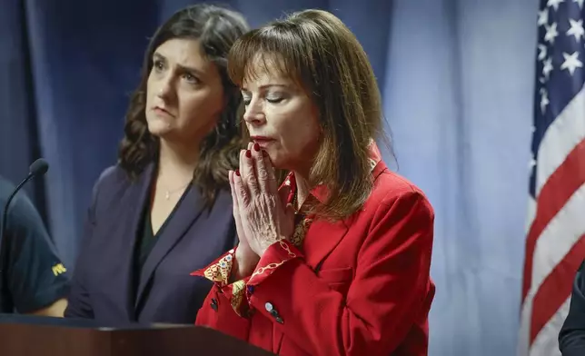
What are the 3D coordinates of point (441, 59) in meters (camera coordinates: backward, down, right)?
(-5.26, -0.35, 0.44)

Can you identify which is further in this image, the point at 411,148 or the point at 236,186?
the point at 411,148

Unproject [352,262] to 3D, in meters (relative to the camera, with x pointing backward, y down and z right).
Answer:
(-4.20, 0.20, 0.14)

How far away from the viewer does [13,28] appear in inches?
242

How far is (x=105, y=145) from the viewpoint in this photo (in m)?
5.94

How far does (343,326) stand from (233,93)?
167cm

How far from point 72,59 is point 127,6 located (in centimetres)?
27

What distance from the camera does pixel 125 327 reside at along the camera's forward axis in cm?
299

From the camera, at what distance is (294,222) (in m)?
4.54

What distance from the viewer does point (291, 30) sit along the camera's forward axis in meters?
4.37

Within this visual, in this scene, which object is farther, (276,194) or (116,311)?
(116,311)

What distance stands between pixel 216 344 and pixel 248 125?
1.55 m

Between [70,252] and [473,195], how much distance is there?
1506 mm

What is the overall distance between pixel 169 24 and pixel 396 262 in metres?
1.91

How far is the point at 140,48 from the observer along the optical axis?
5879 millimetres

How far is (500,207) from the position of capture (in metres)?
5.20

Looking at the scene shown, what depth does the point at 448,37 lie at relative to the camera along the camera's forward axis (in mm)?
5250

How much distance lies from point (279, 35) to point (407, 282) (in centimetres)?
72

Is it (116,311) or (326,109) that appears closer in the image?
(326,109)

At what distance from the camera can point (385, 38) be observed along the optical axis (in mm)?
5336

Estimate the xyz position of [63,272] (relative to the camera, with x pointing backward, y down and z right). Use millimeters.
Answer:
(-5961, 319, -770)
